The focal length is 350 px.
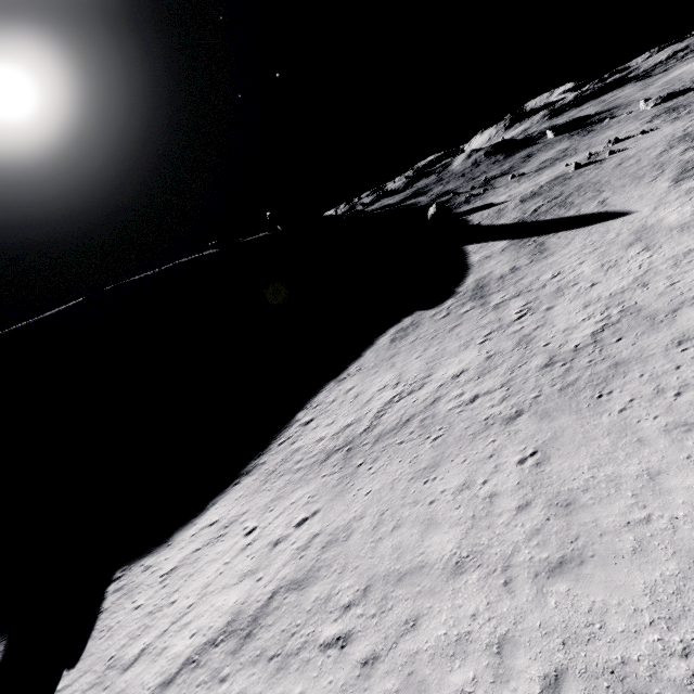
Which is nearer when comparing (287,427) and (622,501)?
(622,501)

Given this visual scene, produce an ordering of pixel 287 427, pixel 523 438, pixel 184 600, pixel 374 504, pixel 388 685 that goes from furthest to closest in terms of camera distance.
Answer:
pixel 287 427, pixel 184 600, pixel 374 504, pixel 523 438, pixel 388 685

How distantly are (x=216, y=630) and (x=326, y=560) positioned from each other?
469 cm

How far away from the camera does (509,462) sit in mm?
11945

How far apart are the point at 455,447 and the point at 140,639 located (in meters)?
15.2

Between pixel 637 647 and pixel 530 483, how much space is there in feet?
15.1

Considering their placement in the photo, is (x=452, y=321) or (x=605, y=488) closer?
(x=605, y=488)

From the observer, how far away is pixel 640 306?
16.8m

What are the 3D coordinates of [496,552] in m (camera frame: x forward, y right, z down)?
(9.37, 4.02, 5.55)

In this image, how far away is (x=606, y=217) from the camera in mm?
31516

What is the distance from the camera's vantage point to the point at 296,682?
9133mm

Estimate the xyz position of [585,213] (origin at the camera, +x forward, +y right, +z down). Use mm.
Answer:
(35094, 24072, -13544)

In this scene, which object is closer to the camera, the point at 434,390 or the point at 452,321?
the point at 434,390

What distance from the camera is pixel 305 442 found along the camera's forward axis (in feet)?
73.5

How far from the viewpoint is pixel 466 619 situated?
827cm

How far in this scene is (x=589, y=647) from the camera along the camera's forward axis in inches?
263

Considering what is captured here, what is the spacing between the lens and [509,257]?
1419 inches

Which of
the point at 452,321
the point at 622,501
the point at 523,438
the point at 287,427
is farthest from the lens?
the point at 452,321

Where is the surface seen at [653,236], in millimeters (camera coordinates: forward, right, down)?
(23656, 20884, -7503)

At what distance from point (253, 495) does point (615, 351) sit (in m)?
19.5

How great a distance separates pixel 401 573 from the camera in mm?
10312

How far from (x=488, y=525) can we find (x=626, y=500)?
11.5 ft

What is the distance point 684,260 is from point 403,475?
1922 centimetres
